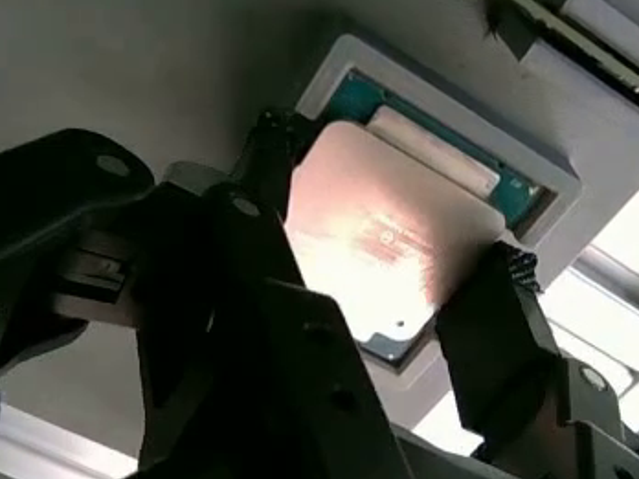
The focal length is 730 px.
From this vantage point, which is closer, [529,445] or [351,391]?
[351,391]

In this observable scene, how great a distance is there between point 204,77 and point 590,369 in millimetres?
91

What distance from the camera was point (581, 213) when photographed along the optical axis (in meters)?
0.159

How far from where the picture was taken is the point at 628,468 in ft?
0.302

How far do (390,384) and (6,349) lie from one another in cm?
9.5

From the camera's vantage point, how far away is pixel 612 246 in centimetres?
17.3

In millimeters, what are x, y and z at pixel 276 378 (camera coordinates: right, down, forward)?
(-5, 15, 77)

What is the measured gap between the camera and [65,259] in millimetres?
101

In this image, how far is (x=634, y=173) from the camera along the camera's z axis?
0.507 ft

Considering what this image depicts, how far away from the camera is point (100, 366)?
18.7 centimetres

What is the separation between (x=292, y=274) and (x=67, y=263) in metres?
0.031

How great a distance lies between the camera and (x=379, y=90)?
13.7 centimetres

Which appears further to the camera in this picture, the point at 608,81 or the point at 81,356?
the point at 81,356

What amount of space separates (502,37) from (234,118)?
0.055 metres

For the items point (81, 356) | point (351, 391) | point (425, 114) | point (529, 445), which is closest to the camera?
point (351, 391)

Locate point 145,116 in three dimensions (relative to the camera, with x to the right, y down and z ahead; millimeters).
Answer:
(-36, -25, 152)

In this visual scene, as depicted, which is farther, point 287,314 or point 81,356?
point 81,356

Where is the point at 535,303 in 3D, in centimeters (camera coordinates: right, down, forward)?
(4.0, 1.2, 13.6)

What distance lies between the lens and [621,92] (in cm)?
12.4

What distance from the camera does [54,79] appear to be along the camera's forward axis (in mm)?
149

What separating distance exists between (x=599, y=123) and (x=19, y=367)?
0.152m

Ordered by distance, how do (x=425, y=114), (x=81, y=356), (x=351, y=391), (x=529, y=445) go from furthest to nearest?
(x=81, y=356) > (x=425, y=114) > (x=529, y=445) > (x=351, y=391)

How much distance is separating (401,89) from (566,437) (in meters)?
0.069
